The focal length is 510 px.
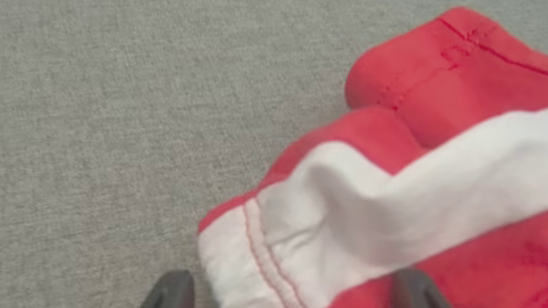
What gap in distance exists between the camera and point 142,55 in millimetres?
193

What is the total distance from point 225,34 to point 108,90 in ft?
0.173

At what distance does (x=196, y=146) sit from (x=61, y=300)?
63mm

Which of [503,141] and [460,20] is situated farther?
[460,20]

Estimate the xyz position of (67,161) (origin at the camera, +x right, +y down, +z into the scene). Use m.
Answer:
(-0.062, 0.003, 0.158)

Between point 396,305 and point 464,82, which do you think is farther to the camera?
point 464,82

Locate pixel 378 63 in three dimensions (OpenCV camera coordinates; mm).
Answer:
(30, -25, 149)

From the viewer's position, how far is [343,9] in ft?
0.761

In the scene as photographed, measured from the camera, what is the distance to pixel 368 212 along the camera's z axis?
99 mm

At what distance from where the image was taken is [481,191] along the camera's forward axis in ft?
0.323

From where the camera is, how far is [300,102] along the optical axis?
0.188 m

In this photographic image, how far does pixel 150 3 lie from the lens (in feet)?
0.709

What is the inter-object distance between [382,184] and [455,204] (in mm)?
15

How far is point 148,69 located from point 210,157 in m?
0.044

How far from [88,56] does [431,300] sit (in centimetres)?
15.0

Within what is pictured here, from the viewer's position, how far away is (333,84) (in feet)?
0.647

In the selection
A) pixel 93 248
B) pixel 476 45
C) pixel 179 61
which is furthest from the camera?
pixel 179 61

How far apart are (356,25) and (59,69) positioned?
11.9 centimetres

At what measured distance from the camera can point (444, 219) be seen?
3.93 inches

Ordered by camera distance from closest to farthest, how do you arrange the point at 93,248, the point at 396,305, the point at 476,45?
the point at 396,305, the point at 93,248, the point at 476,45

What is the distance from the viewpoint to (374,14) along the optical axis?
0.233 m

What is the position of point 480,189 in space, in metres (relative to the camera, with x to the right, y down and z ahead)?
(0.041, 0.007, 0.098)

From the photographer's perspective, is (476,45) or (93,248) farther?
(476,45)
